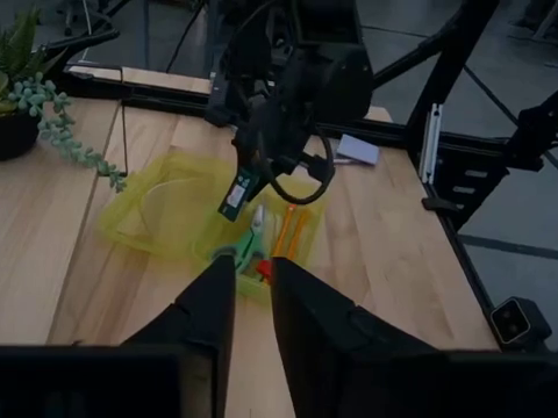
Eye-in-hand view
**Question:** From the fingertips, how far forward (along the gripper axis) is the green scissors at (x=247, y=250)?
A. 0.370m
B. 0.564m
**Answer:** A

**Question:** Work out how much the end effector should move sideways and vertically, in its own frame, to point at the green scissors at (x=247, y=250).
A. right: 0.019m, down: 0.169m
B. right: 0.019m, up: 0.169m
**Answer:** A

